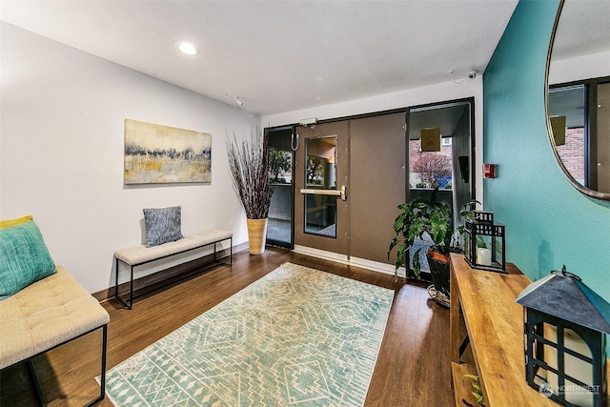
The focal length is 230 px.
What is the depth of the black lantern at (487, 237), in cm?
138.2
